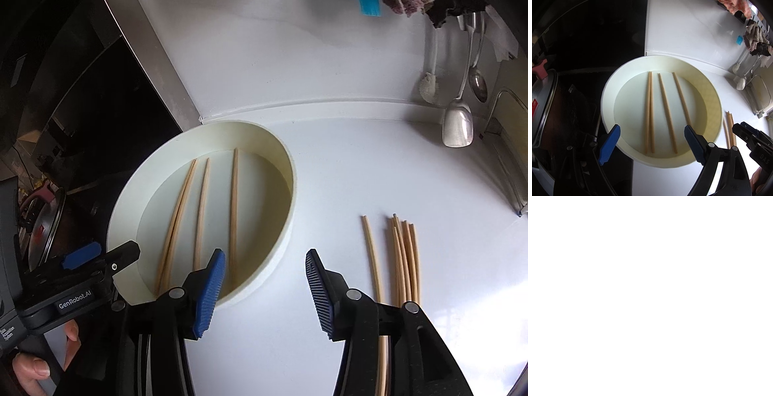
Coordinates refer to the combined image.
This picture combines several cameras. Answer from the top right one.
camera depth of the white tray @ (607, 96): 18.8 centimeters
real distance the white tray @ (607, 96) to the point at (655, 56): 17.7 centimeters
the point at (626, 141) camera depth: 18.4 centimeters
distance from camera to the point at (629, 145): 18.1 centimeters
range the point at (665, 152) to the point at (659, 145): 2.0 centimeters
